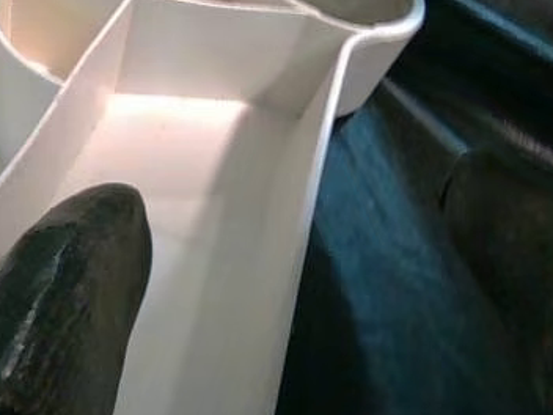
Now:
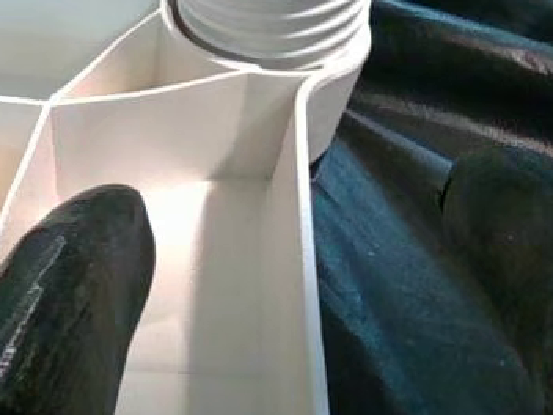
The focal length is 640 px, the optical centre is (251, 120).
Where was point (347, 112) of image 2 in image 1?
[385, 79]
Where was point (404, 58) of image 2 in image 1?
[448, 44]
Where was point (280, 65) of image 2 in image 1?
[336, 15]
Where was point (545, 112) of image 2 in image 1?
out of view
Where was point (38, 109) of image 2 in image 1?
out of view
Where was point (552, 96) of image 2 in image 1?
out of view
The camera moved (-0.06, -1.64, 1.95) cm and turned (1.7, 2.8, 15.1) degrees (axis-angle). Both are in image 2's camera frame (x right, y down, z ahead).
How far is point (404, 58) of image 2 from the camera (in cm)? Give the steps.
Match in image 1: (448, 44)
Lens distortion: small
With the camera's turn undone = (448, 44) rotated by (-1.7, -2.8, -15.1) degrees = (390, 20)
Disparity in y = 20 - 58 = -38 px
Pixels from centre = 20 - 120 = -100 px
Depth = (focal length * move down - pixels from centre * move ahead) / disparity = (640 * (-1.64) - (-100) * 1.95) / (-38) = (-1049.6 - (-195)) / (-38) = -854.6 / (-38) = 22.5 cm
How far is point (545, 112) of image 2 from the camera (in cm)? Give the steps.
Match in image 1: out of view, so can't triangulate
Estimated depth: about 21.9 cm
